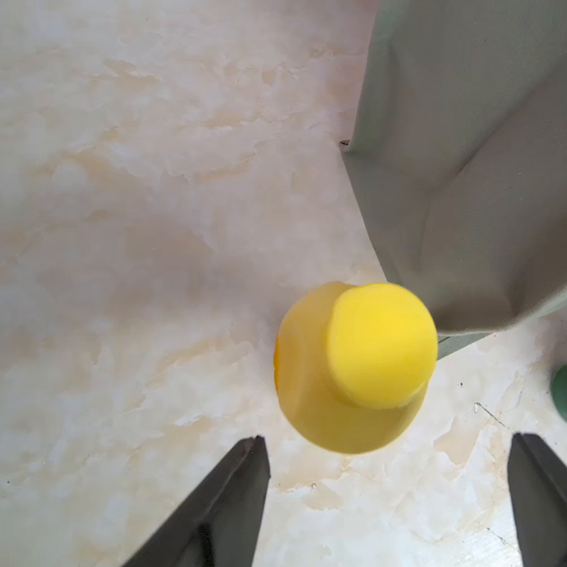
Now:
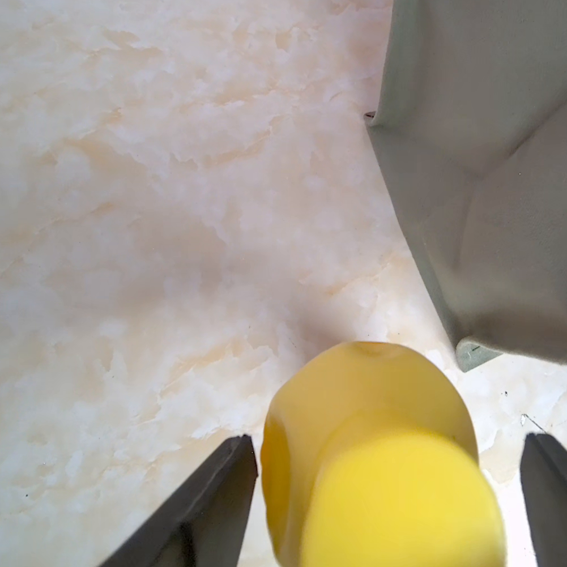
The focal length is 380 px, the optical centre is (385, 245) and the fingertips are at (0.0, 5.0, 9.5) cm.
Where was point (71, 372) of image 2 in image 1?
[59, 365]
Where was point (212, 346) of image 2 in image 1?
[197, 342]
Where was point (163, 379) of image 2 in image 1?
[149, 371]
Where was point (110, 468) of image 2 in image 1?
[94, 454]
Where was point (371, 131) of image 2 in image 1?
[345, 156]
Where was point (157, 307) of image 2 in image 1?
[145, 306]
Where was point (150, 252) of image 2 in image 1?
[141, 256]
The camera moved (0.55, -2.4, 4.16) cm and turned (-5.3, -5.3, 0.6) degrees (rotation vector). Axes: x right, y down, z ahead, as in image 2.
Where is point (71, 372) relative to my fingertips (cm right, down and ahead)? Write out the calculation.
In image 1: (59, 365)
Lens distortion: small
Without the rotation = (59, 365) rotated by (5.3, 5.3, -0.6) degrees = (123, 323)
Parallax in x = 123 − 71 = 52 px
Pixels from centre = 123 − 385 = -262 px
Depth = (focal length × move right − pixels from centre × move ahead) / parallax = (380 × 0.55 − (-262) × 4.16) / 52 = (209 − (-1089.92)) / 52 = 1298.92 / 52 = 25.0 cm
Right of the camera ≈ -20.7 cm
Down from the camera ≈ 7.9 cm
Offset = (right, down, depth) − fingertips = (-20.7, 7.9, 25.0) − (0.0, 5.0, 9.5) = (-20.7, 2.9, 15.5) cm
Between the fingers? no
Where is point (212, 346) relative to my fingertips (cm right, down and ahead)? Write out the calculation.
In image 1: (197, 342)
Lens distortion: small
Without the rotation = (197, 342) rotated by (5.3, 5.3, -0.6) degrees = (243, 304)
Parallax in y = 304 − 346 = -42 px
Pixels from centre = 304 − 245 = 59 px
Depth = (focal length × move down − pixels from centre × move ahead) / parallax = (380 × (-2.4) − 59 × 4.16) / (-42) = (-912 − 245.44) / (-42) = -1157.44 / (-42) = 27.6 cm
Right of the camera ≈ -12.6 cm
Down from the camera ≈ 6.9 cm
Offset = (right, down, depth) − fingertips = (-12.6, 6.9, 27.6) − (0.0, 5.0, 9.5) = (-12.6, 1.9, 18.1) cm
Between the fingers? no
